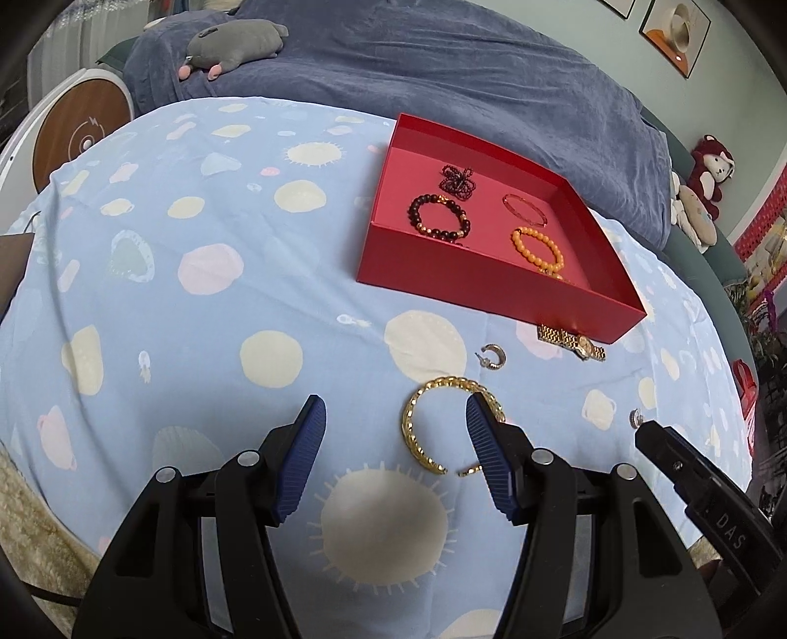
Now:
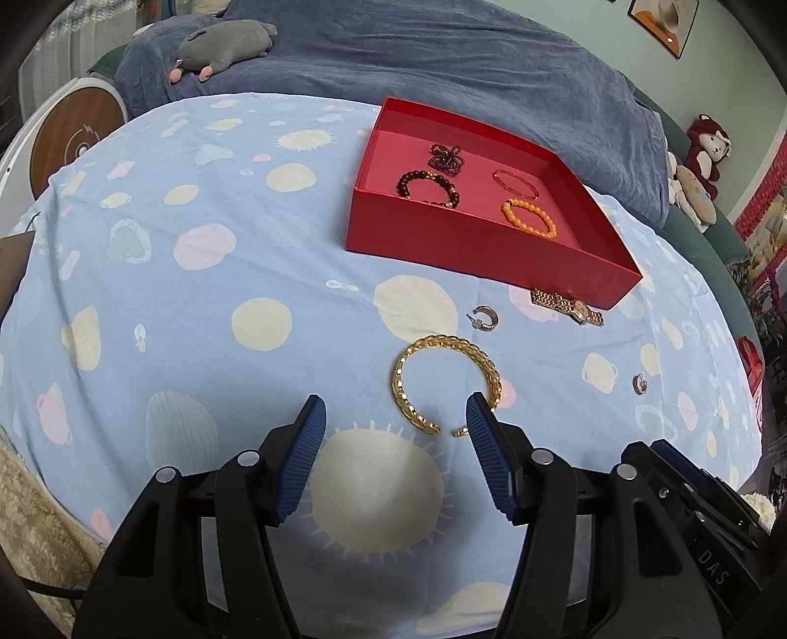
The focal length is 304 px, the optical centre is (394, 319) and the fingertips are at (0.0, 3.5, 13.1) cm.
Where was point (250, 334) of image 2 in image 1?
[260, 369]
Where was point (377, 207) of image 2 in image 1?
[392, 242]
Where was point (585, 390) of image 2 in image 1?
[584, 427]
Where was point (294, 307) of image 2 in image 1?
[304, 342]
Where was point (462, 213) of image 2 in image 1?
[474, 251]
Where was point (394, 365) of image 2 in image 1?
[404, 406]
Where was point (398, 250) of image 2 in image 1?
[409, 283]
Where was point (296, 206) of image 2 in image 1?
[306, 229]
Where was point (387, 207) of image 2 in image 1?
[403, 242]
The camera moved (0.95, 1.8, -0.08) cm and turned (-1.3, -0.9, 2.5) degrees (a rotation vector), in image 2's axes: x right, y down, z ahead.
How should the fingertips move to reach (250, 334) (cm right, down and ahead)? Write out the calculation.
In image 1: (260, 369)
Lens distortion: too large to triangulate
Depth by eye: about 14.7 cm
Right of the camera: about -7.6 cm
Down from the camera: about 0.8 cm
Offset = (right, down, depth) - fingertips = (-7.6, 0.8, 14.7) - (0.0, 3.5, 13.1) = (-7.6, -2.7, 1.6) cm
Between the fingers? no
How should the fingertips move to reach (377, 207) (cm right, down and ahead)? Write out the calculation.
In image 1: (392, 242)
Lens distortion: too large to triangulate
Depth by eye: about 16.6 cm
Right of the camera: about -1.0 cm
Down from the camera: about -6.5 cm
Offset = (right, down, depth) - fingertips = (-1.0, -6.5, 16.6) - (0.0, 3.5, 13.1) = (-1.0, -10.0, 3.5) cm
Between the fingers? no
